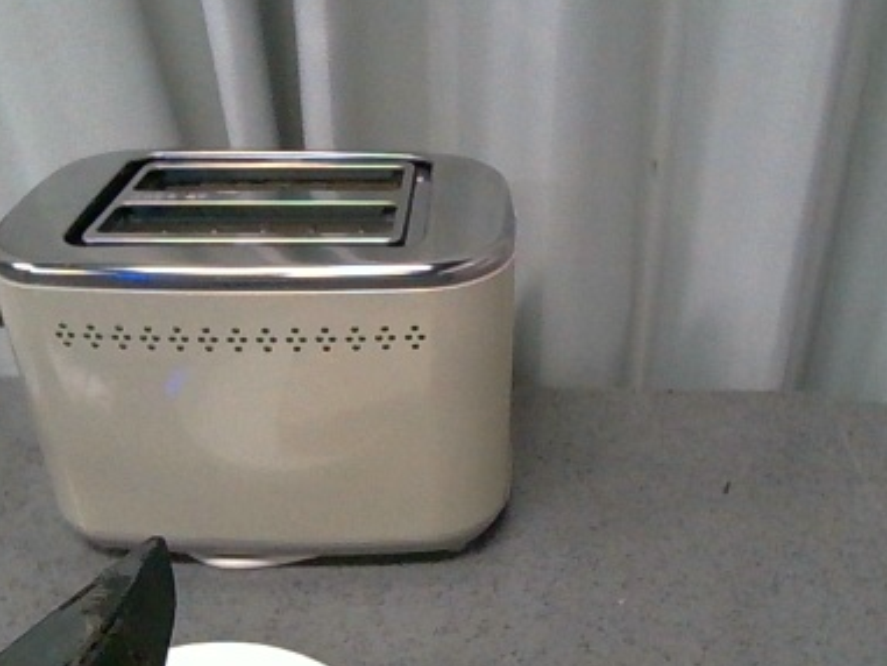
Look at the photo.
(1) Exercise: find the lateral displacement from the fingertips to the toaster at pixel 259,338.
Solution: left: 3.9 in
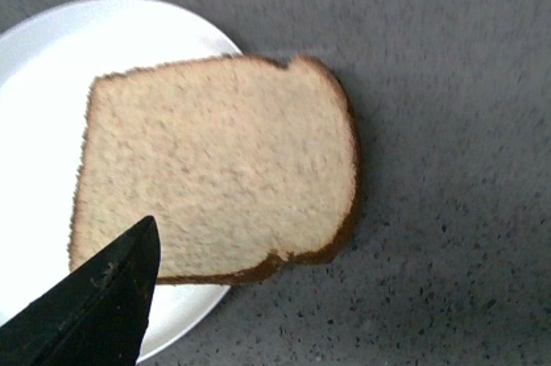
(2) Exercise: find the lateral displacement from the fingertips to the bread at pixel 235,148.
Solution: left: 1.8 in
